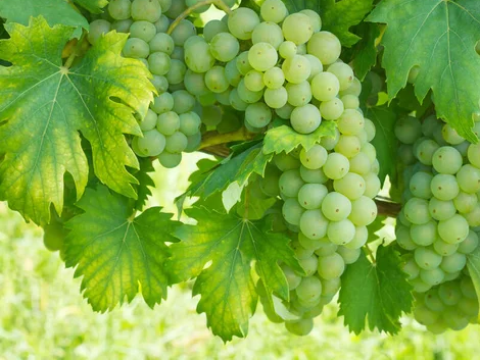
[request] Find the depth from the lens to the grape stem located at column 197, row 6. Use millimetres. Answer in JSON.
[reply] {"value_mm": 562}
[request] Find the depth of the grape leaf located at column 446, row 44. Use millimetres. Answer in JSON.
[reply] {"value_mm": 562}
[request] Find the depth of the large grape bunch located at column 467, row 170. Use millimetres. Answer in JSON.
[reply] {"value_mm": 596}
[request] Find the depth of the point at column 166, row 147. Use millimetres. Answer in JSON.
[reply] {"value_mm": 567}
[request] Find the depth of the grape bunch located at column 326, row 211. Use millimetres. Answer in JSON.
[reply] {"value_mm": 549}
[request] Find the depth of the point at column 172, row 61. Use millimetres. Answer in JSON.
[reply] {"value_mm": 567}
